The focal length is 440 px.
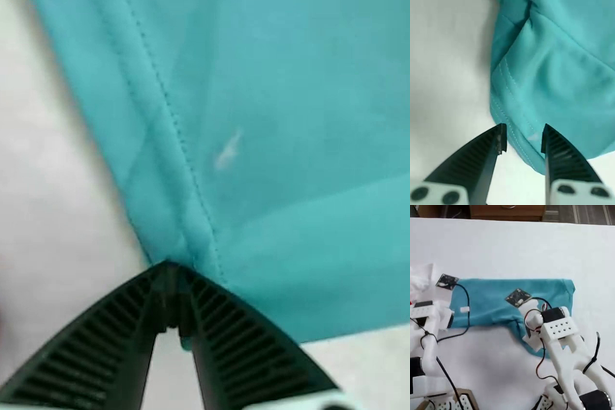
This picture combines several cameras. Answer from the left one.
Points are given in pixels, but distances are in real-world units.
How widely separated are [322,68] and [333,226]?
40 mm

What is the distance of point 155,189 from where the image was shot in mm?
118

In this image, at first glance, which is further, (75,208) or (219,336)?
(75,208)

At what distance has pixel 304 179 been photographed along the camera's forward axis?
115 mm

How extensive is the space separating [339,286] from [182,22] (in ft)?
0.262

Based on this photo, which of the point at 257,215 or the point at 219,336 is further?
the point at 257,215

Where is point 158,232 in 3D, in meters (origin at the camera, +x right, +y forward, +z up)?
(-0.013, 0.120, -0.007)

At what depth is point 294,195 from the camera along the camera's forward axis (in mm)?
116

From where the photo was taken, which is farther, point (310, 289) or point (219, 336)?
point (310, 289)

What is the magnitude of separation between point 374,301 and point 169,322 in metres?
0.056

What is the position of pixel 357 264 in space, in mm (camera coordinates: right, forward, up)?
(41, 118, -16)

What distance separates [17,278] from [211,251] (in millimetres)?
57

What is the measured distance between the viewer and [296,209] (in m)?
0.117

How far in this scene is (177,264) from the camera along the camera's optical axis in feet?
0.396

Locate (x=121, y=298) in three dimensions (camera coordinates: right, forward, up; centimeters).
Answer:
(-2.1, 10.8, -2.3)

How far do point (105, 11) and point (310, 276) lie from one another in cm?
8.6

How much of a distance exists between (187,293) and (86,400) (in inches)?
1.46

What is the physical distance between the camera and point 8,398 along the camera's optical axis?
77mm

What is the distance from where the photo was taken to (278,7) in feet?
0.348

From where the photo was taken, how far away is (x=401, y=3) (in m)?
0.105

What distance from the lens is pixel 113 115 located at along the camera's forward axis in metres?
0.114
